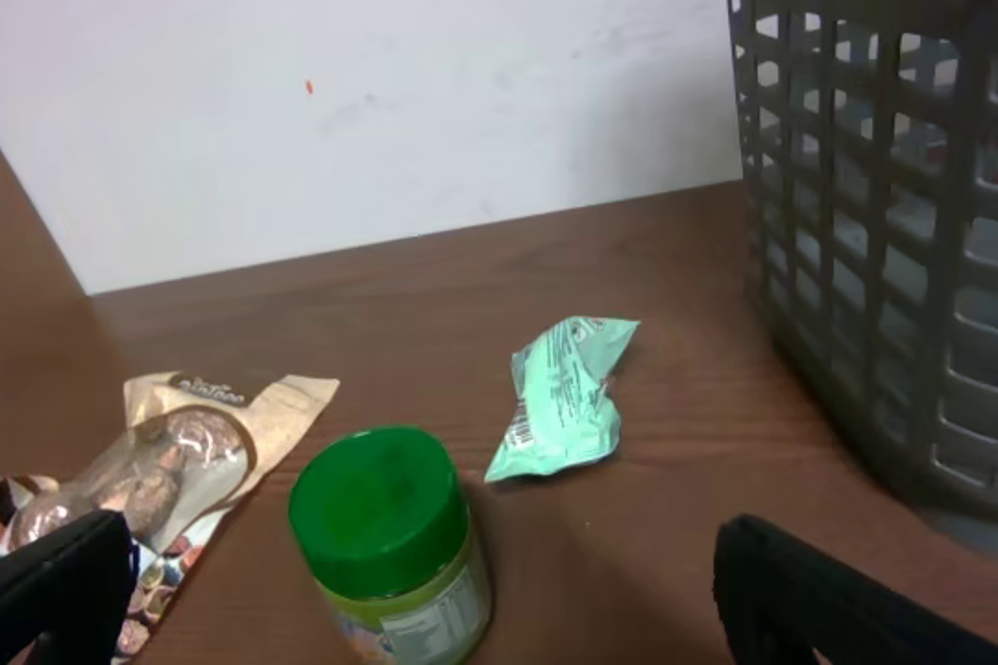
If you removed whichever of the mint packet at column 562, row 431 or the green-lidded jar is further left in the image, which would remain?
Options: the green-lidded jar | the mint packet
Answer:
the mint packet
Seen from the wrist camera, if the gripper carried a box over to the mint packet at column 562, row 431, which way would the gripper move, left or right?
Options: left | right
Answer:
right
